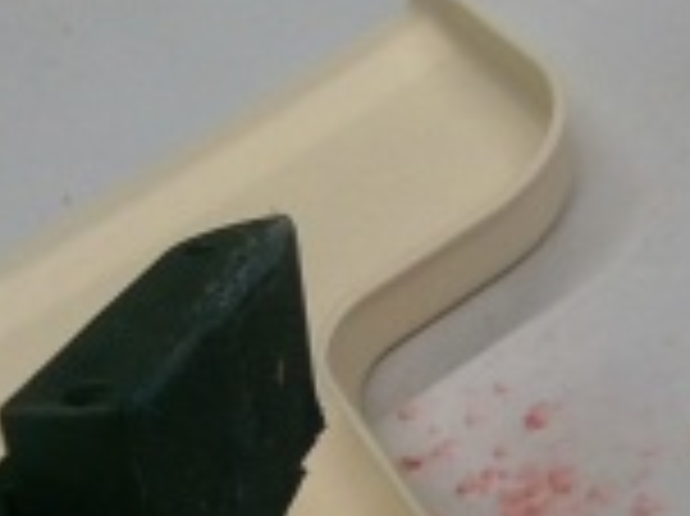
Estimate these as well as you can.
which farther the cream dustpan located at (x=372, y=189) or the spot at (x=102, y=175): the spot at (x=102, y=175)
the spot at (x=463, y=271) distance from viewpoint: 198 millimetres
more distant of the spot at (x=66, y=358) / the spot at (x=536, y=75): the spot at (x=536, y=75)
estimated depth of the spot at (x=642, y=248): 197 millimetres
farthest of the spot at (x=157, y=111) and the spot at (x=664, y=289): the spot at (x=157, y=111)
